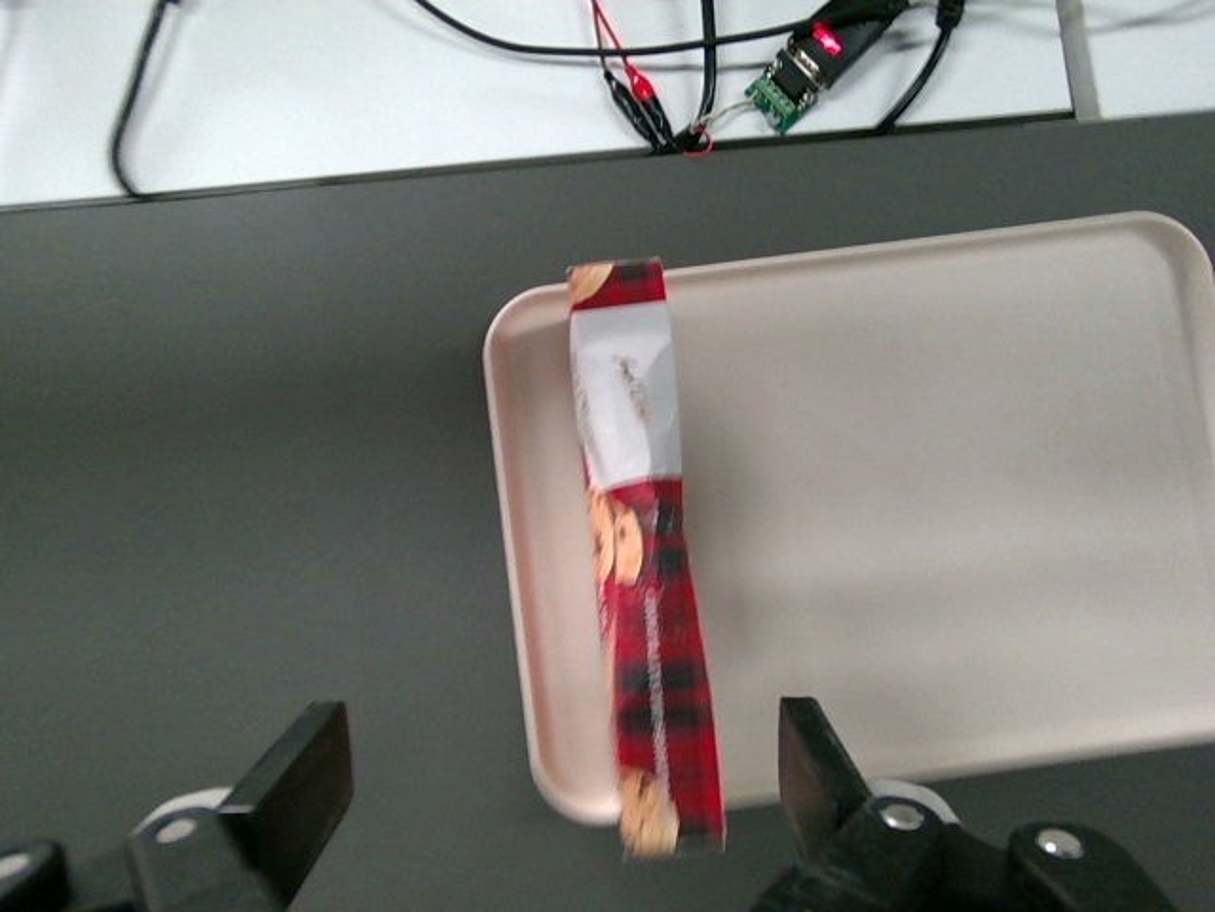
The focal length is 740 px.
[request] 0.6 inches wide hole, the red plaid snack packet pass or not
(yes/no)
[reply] no
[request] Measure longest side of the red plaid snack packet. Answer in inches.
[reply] Judging from the image, the red plaid snack packet is about 8.2 inches long.
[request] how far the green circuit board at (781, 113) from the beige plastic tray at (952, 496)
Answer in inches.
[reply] distance from the green circuit board at (781, 113) to the beige plastic tray at (952, 496) is roughly 8.9 inches
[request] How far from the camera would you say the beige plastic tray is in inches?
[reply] From the lens, the beige plastic tray is about 14.2 inches away.
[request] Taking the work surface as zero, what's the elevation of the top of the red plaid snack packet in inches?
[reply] The top of the red plaid snack packet is 4.1 inches above the work surface.
